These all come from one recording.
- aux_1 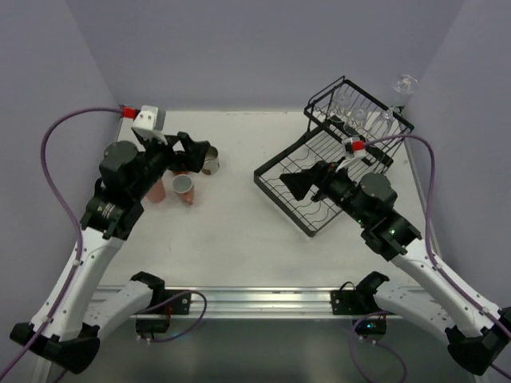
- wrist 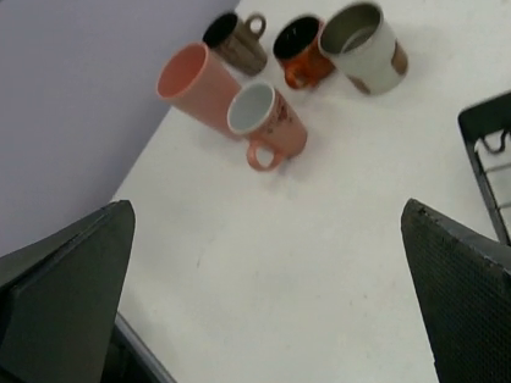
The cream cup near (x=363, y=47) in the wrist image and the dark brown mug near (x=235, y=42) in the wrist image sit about 22.3 centimeters from each other.
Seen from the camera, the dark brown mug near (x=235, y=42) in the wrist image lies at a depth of 65.6 centimeters.
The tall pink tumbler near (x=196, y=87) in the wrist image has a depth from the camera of 56.9 centimeters.
